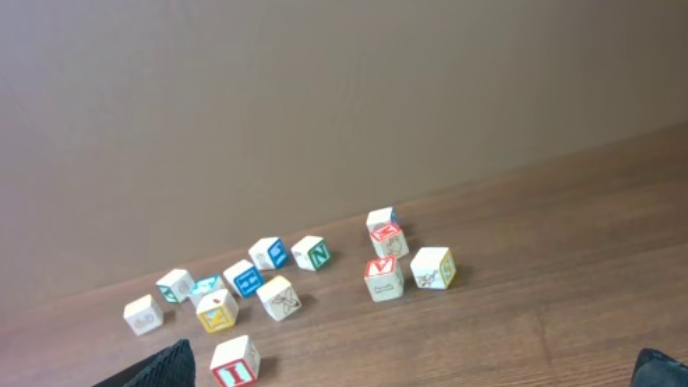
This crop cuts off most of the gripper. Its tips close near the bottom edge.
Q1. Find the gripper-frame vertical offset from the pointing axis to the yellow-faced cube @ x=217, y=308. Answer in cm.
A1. Down by 22.6 centimeters.

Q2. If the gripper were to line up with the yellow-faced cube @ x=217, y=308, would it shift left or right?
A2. Left.

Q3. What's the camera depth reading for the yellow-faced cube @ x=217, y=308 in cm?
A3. 47.6 centimeters.

